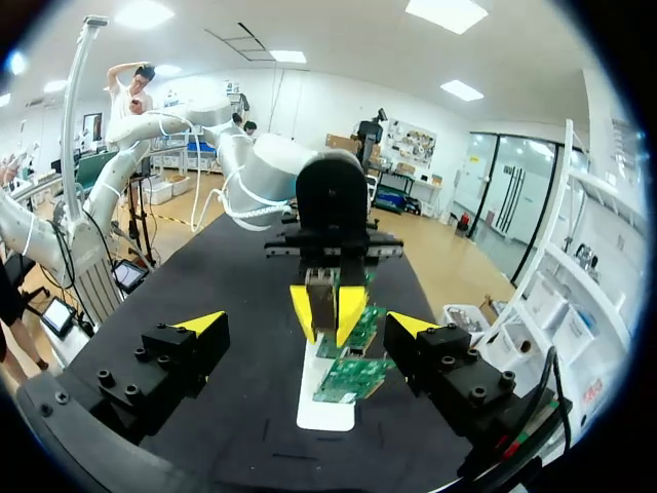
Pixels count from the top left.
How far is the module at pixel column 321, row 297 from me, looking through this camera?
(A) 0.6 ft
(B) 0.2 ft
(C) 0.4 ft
C
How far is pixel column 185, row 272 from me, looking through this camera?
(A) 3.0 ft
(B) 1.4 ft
B
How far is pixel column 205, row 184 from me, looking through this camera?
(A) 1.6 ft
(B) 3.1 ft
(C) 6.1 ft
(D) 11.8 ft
D
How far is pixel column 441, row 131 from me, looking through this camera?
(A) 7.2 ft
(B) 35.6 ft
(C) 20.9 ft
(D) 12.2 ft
D
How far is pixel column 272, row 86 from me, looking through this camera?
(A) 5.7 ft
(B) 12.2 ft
B
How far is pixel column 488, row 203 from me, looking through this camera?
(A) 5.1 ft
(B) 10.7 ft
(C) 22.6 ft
B
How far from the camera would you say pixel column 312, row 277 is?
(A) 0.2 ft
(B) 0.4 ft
B
